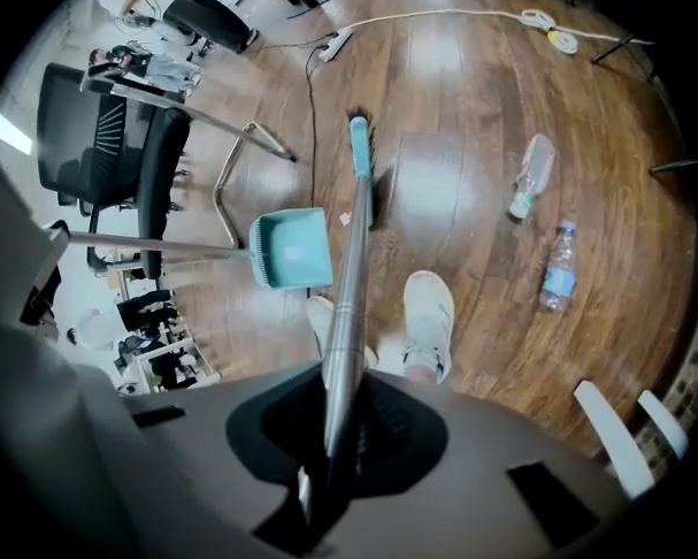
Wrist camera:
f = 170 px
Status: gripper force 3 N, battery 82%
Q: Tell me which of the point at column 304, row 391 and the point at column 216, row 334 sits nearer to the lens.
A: The closer one is the point at column 304, row 391.
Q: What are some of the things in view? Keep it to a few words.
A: Broom, dustpan, two bottles, office chair, shoes, cables
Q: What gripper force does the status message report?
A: 3 N
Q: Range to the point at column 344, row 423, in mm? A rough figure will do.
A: Around 73 mm.
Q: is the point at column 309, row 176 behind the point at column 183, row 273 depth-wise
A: no
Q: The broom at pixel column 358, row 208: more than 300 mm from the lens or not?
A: no
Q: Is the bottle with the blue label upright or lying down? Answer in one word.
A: Lying
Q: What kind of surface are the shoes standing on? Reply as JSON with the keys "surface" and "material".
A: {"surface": "floor", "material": "wood-look planks"}
